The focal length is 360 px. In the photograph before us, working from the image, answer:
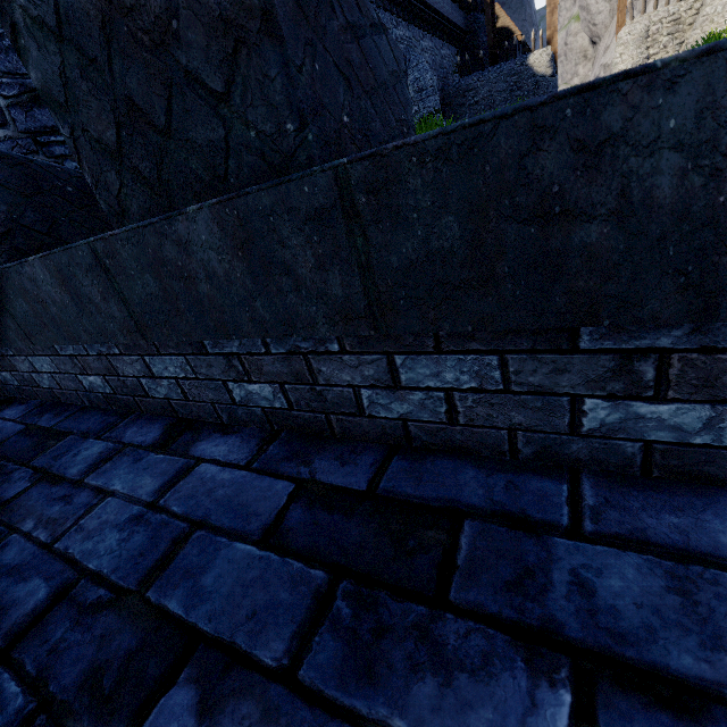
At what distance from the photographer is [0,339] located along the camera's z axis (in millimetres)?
2748

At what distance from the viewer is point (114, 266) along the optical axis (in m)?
1.67

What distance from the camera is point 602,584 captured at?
0.89 m

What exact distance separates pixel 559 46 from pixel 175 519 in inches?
3543

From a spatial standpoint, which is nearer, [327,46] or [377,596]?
[377,596]

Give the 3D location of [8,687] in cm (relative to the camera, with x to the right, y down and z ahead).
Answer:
(-101, 93, 104)

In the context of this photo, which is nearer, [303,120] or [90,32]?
[303,120]

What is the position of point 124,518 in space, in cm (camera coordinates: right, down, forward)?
(-101, 66, 154)

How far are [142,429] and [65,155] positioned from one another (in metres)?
4.77

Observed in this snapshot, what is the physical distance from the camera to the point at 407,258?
3.45ft

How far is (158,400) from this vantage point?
7.24ft

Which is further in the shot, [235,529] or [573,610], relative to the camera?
[235,529]

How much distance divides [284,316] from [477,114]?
33961mm

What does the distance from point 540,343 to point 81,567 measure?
1.83 metres

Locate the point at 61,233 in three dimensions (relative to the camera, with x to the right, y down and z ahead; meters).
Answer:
(-2.60, -1.12, 3.13)

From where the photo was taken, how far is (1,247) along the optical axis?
9.18 ft

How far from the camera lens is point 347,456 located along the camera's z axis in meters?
1.53

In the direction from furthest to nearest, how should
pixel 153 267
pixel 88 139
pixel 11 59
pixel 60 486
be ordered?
pixel 11 59 → pixel 60 486 → pixel 88 139 → pixel 153 267

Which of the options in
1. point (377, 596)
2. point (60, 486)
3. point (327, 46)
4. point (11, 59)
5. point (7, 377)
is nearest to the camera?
point (377, 596)

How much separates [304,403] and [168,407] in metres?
1.08

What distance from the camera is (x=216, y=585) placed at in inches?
45.2

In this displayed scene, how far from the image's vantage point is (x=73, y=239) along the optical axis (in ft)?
10.5

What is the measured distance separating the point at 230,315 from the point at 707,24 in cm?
3258
